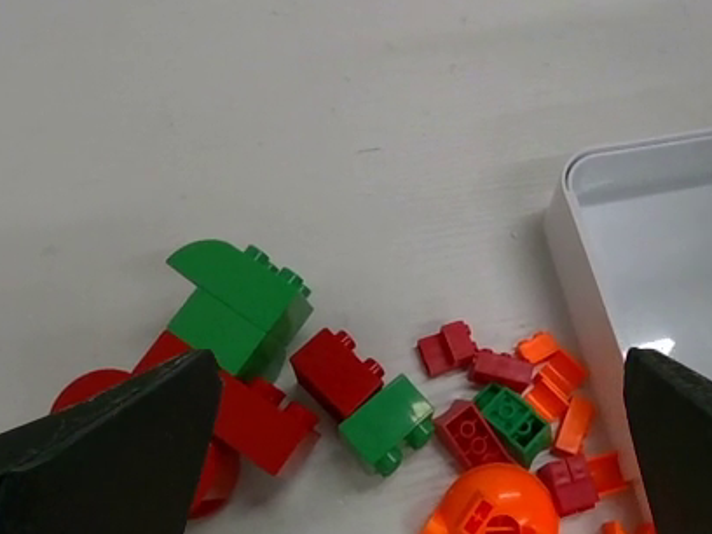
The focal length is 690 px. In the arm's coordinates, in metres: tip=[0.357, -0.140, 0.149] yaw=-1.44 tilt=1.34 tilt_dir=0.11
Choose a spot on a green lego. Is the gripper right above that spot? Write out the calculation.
Green lego: at (393, 417)
Going straight down, the gripper lands at: (400, 472)
Offset right in the picture ≈ -0.004 m
Offset up in the picture ≈ 0.017 m
Picture right, in the arm's axes = (cos(yaw), sin(yaw)) = (cos(-1.44), sin(-1.44)) = (0.130, -0.991)
Picture up, in the arm's axes = (-sin(yaw), cos(yaw)) = (0.991, 0.130)
Move = offset right × picture right + offset up × picture up = -0.004 × (0.130, -0.991) + 0.017 × (0.991, 0.130) = (0.016, 0.006) m
Target = tip + move = (0.357, -0.140) + (0.016, 0.006) = (0.373, -0.134) m
Distance to move = √(0.016² + 0.006²) = 0.017 m
Lined up (within 0.02 m)? 0.017 < 0.02, so yes
